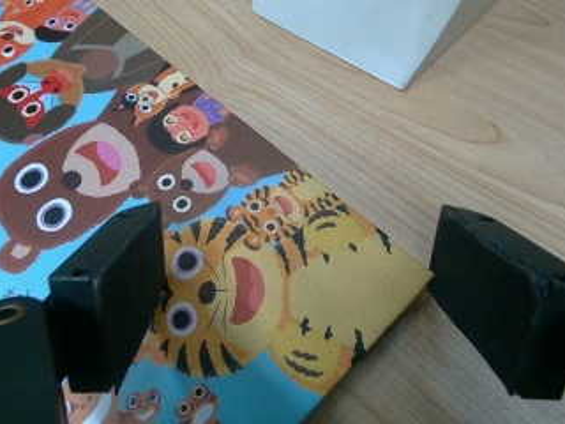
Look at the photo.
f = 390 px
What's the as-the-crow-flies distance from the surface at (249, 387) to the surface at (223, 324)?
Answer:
1.6 centimetres
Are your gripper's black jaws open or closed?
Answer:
They are open, with a wide gap between them.
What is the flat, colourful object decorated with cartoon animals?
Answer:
It looks like a children's picture book.
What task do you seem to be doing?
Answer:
I seem to be lining up my open gripper around the corner of a picture book, perhaps to pick it up.
